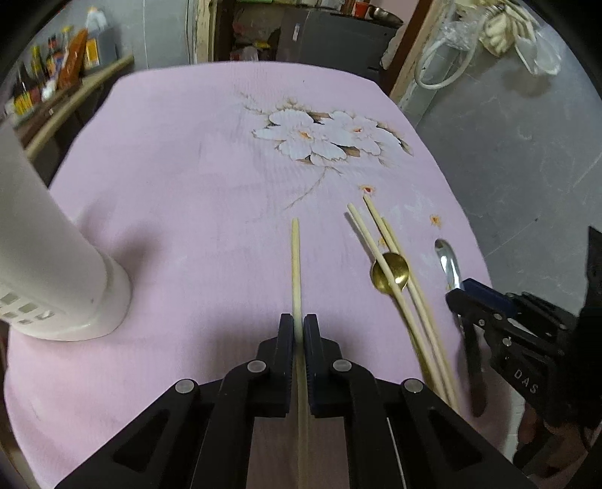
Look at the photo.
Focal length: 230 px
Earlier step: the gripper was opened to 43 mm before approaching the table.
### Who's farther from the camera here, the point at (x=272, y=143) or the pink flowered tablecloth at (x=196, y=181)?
The point at (x=272, y=143)

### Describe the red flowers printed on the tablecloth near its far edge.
The large flowers printed there are white, not red.

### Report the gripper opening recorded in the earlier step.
The gripper was opened to 43 mm.

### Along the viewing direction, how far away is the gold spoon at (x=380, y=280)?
Approx. 0.149 m

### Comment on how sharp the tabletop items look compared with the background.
The items on the tabletop are fairly sharp, while the background is somewhat blurry.

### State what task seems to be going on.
Picking up or sorting utensils

